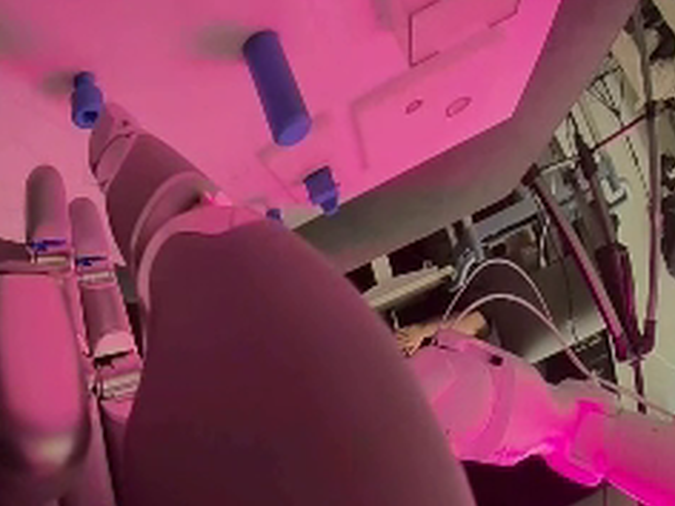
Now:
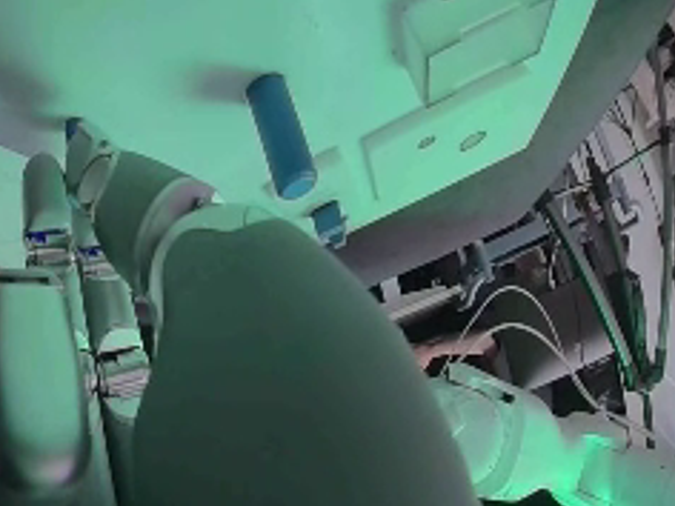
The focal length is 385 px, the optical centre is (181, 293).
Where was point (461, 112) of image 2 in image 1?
[446, 76]
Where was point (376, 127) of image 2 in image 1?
[364, 91]
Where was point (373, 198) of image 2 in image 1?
[363, 166]
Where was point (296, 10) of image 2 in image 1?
out of view
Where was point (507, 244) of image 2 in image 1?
[497, 223]
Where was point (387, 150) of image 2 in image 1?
[376, 114]
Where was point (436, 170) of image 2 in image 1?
[423, 136]
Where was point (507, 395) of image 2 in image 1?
[497, 358]
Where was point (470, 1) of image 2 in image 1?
out of view
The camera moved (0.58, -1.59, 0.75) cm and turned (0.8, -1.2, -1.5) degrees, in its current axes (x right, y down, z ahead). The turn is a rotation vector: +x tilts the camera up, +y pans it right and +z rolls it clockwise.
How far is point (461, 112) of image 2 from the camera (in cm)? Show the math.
Same point in image 1: (446, 76)
Lens distortion: too large to triangulate
Depth ≈ 18.7 cm
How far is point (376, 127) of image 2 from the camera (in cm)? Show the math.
Same point in image 1: (364, 91)
Lens distortion: too large to triangulate
Depth ≈ 20.1 cm
